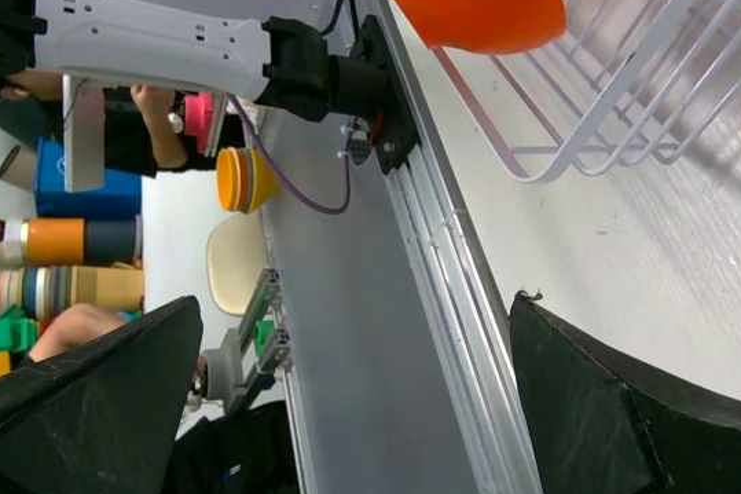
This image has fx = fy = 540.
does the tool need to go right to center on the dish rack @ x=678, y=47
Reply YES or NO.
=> YES.
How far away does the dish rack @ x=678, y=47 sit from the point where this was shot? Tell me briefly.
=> Depth: 29.9 cm.
